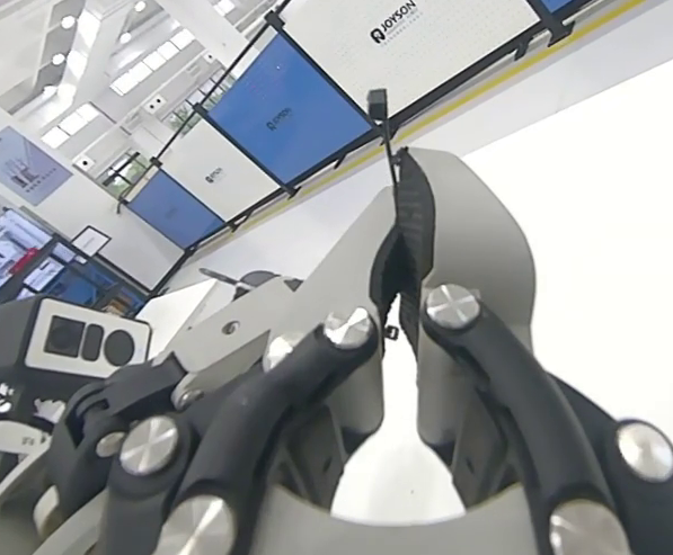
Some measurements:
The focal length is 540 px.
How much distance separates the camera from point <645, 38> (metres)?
1.549 m.

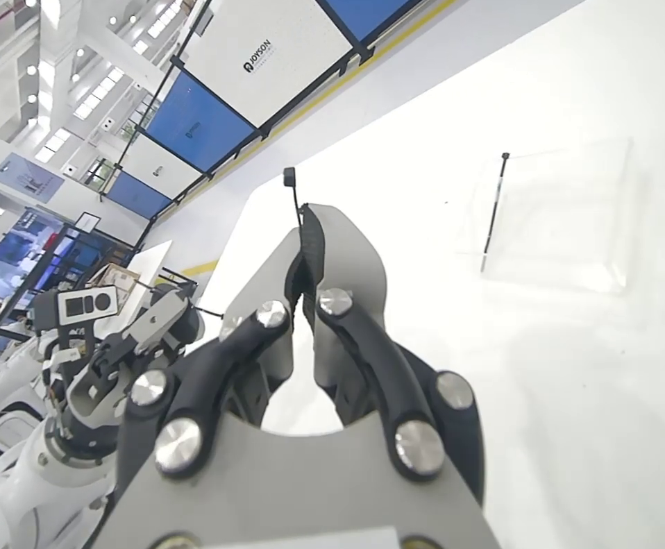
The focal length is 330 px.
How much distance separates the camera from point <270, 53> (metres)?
2.208 m.

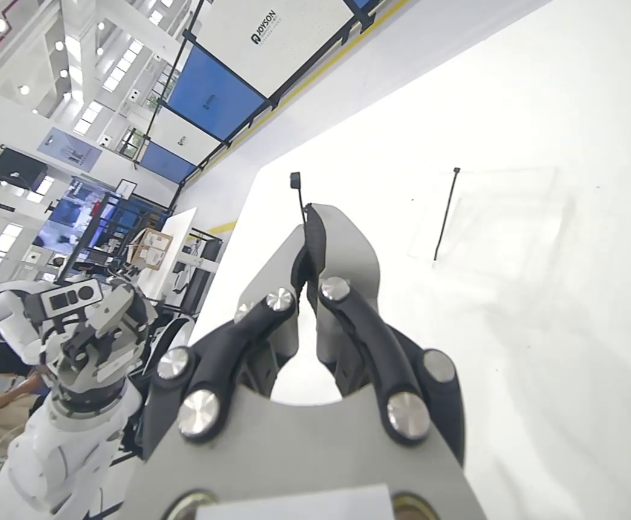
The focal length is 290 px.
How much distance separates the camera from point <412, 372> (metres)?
0.070 m.

